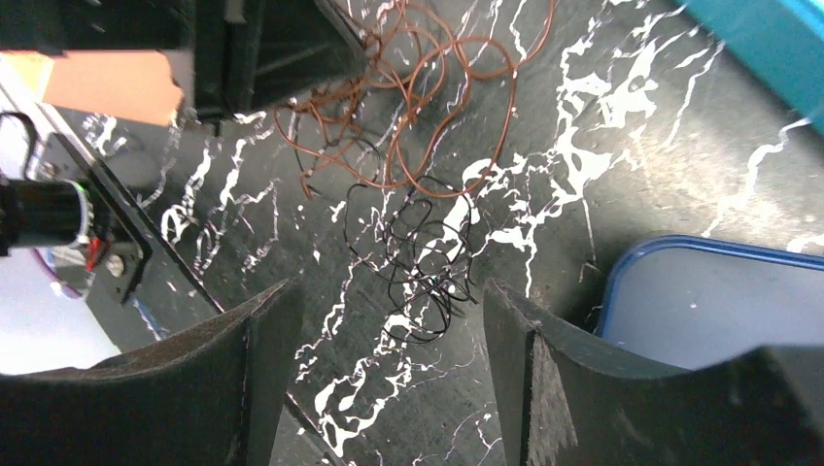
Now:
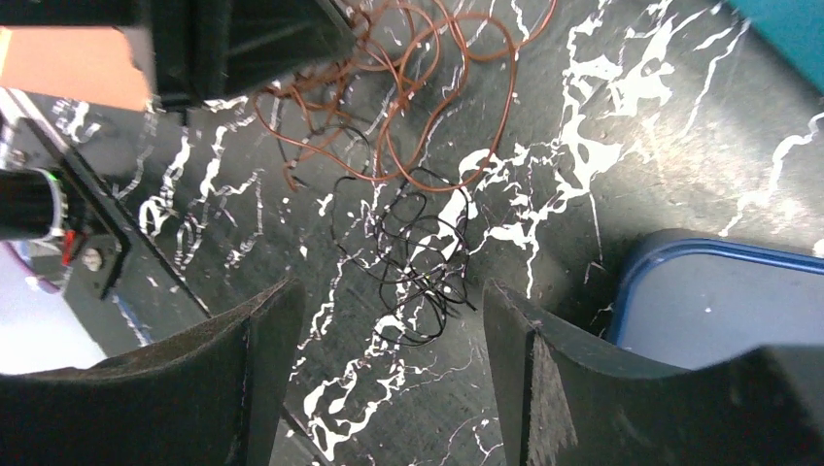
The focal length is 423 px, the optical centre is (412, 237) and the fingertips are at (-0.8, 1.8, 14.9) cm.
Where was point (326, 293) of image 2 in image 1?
[337, 295]
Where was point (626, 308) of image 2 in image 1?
[616, 304]
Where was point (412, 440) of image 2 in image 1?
[418, 435]
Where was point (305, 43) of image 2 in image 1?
[322, 62]
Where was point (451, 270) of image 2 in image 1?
[455, 271]
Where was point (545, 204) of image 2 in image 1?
[542, 209]
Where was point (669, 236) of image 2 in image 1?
[656, 237]
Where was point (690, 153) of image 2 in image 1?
[674, 161]
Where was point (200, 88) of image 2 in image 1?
[231, 103]
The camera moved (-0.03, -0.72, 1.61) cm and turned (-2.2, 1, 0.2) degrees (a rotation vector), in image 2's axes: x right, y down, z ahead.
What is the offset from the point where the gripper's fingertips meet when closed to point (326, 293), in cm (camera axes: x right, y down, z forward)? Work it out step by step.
In image 1: (337, 295)
Lens distortion: small
Without the rotation = (337, 295) rotated by (2.2, -1, -0.2) degrees = (330, 279)
Disparity in y = 279 − 293 = -14 px
Pixels from centre = 279 − 237 = 42 px
Depth = (focal length × move down − pixels from centre × move ahead) / disparity = (423 × (-0.72) − 42 × 1.61) / (-14) = (-304.56 − 67.62) / (-14) = -372.18 / (-14) = 26.6 cm
Right of the camera = (x − centre x) × depth / focal length = (326 − 412) × 26.6 / 423 = -5.4 cm
Down from the camera = (y − centre y) × depth / focal length = (293 − 237) × 26.6 / 423 = 3.5 cm
From the fingertips = (right, down, depth) − fingertips = (-5.4, 3.5, 26.6) − (-0.8, 1.8, 14.9) = (-4.6, 1.7, 11.7) cm
Between the fingers? no
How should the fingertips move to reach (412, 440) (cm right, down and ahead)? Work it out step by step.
In image 1: (418, 435)
Lens distortion: small
Without the rotation = (418, 435) rotated by (2.2, -1, -0.2) degrees = (411, 416)
Disparity in y = 416 − 440 = -24 px
Pixels from centre = 416 − 237 = 179 px
Depth = (focal length × move down − pixels from centre × move ahead) / disparity = (423 × (-0.72) − 179 × 1.61) / (-24) = (-304.56 − 288.19) / (-24) = -592.75 / (-24) = 24.7 cm
Right of the camera = (x − centre x) × depth / focal length = (412 − 412) × 24.7 / 423 = 0.0 cm
Down from the camera = (y − centre y) × depth / focal length = (440 − 237) × 24.7 / 423 = 11.9 cm
From the fingertips = (right, down, depth) − fingertips = (0.0, 11.9, 24.7) − (-0.8, 1.8, 14.9) = (0.8, 10.1, 9.8) cm
Between the fingers? no
